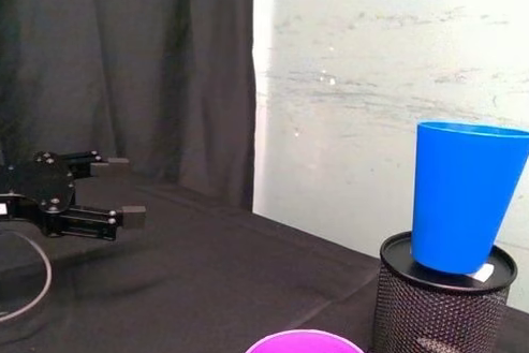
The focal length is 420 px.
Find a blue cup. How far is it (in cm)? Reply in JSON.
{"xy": [470, 165], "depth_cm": 21.6}
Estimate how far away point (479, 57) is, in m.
0.64
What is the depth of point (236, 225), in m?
0.59
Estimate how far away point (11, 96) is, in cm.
69.1
